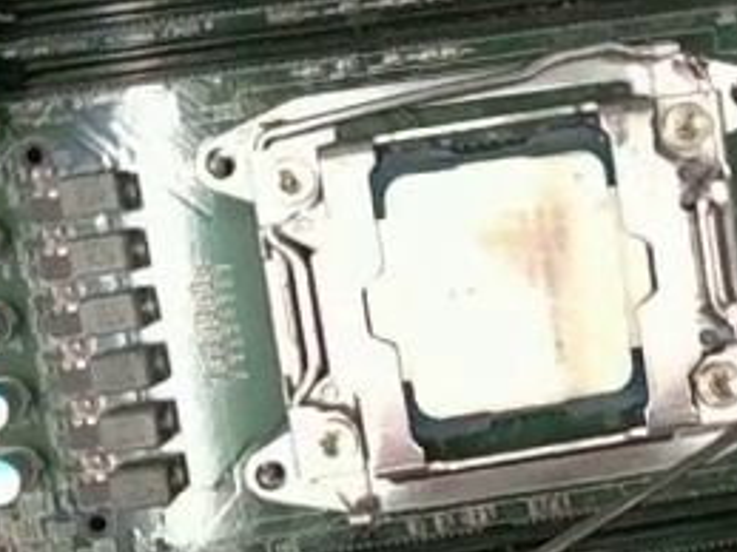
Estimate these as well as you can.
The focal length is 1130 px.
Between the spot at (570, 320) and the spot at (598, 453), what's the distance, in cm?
2.6 cm
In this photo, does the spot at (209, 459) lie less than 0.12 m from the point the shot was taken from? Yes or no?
No
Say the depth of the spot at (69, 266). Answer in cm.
21.1 cm
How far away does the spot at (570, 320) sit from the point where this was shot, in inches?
7.7 in
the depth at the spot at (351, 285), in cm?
20.1 cm
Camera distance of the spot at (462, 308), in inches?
7.8 in
